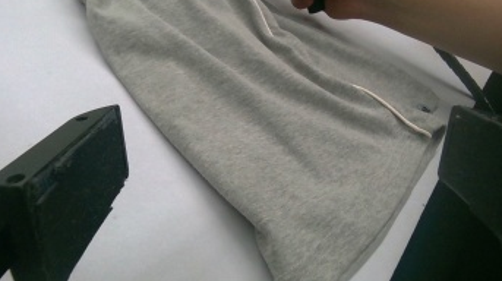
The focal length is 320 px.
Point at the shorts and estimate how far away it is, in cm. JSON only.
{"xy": [253, 103], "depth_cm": 24.9}
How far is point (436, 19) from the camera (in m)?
0.298
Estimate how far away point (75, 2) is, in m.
0.290
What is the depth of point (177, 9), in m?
0.287
